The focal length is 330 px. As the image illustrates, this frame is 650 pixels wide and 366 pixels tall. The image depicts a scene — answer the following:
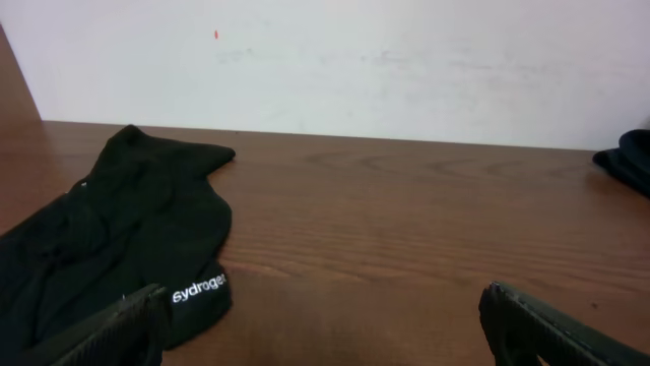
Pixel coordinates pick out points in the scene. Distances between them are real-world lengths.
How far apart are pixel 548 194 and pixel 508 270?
0.673ft

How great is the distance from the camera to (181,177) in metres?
0.444

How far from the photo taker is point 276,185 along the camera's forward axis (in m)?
0.461

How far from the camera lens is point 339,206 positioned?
1.395 feet

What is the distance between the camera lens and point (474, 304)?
30.2cm

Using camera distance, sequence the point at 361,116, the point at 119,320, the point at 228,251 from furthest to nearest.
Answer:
the point at 361,116
the point at 228,251
the point at 119,320

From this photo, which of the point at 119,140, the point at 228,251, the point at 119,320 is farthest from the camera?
the point at 119,140

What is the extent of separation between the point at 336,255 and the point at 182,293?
0.501 feet

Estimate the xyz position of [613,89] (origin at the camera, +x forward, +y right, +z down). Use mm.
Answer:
(567, 498, -163)

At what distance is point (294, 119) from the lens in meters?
0.611

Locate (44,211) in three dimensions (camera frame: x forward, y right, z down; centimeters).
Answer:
(34.9, -30.3, 3.0)

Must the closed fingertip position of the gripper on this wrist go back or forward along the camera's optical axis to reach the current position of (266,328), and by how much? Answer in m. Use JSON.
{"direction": "forward", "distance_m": 0.175}

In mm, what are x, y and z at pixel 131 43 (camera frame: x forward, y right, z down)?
(541, -325, -232)

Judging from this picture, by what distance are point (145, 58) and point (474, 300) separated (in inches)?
23.70

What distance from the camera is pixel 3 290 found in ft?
0.878

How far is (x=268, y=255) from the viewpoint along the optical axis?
1.122ft

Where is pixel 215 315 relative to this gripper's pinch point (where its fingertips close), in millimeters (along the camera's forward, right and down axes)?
(175, -91, 75)

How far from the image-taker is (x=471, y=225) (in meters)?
0.405

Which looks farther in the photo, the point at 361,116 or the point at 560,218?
the point at 361,116

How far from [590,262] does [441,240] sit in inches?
6.34

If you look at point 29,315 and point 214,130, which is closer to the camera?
point 29,315

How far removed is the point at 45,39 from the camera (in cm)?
53.6

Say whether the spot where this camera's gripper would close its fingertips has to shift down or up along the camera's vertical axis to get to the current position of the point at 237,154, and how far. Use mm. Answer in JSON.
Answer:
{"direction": "up", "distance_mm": 82}

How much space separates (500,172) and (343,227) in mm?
301

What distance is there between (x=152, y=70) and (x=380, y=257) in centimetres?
49.9

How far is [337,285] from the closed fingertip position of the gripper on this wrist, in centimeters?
22.7
